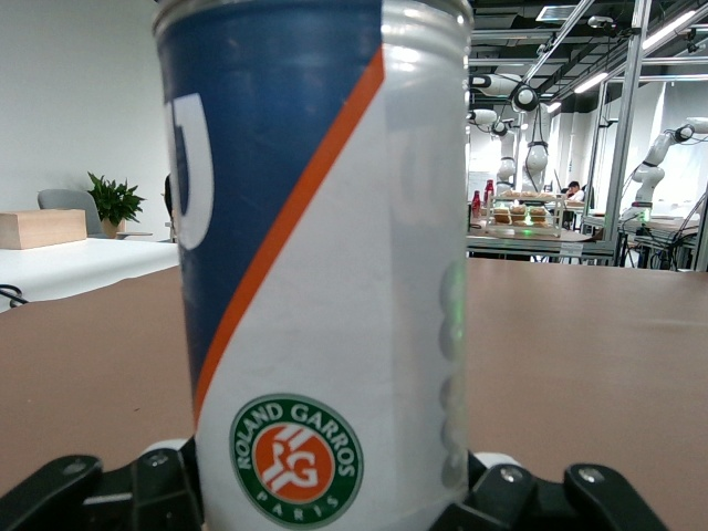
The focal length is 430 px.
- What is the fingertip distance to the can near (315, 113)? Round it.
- roughly 12 centimeters
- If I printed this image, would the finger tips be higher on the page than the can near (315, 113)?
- no
